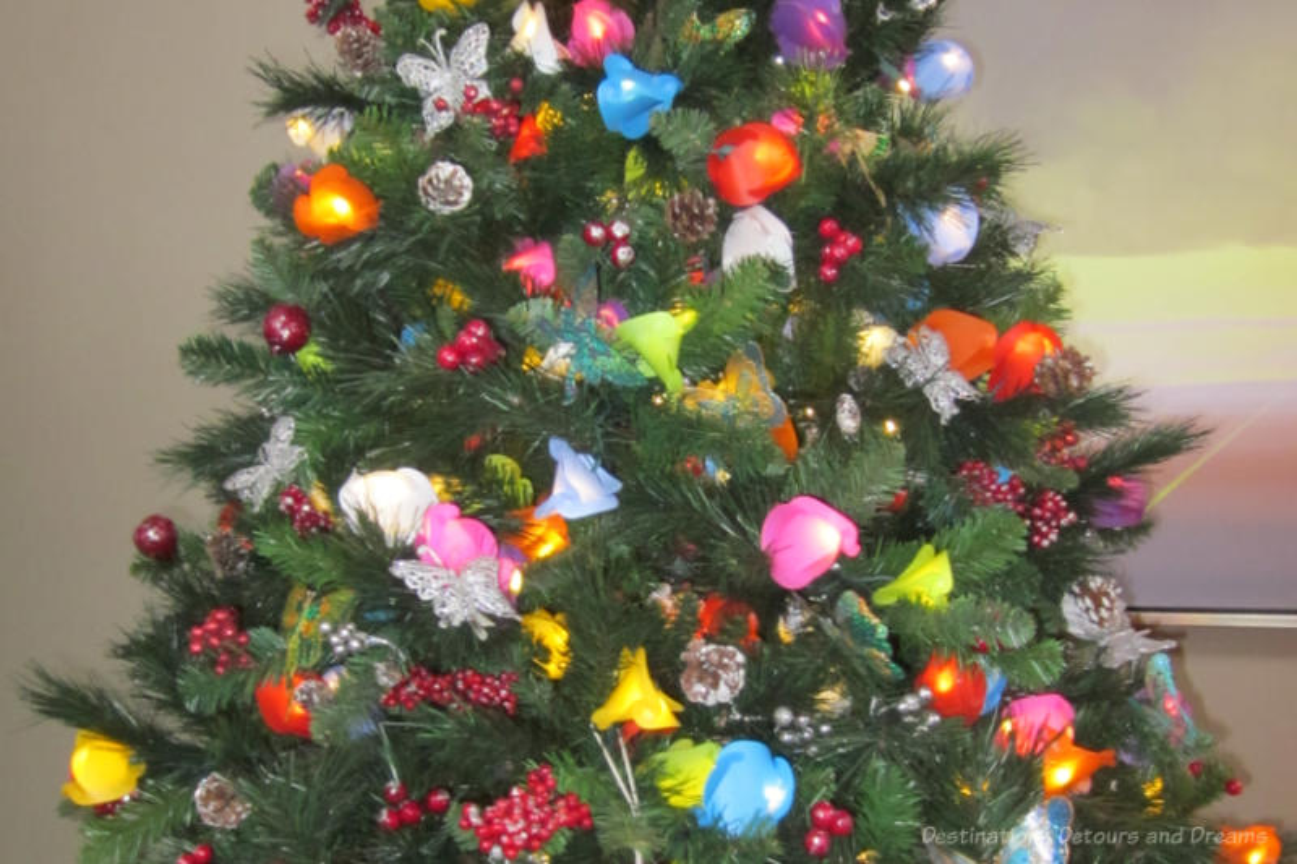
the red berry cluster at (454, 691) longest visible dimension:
8 cm.
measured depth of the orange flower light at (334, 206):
106 cm.
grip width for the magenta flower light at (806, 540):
6 cm.
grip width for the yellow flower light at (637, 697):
6 cm.
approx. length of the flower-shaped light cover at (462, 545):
7 cm.
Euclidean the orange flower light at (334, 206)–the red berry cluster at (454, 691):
35 cm.
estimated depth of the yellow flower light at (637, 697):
96 cm.
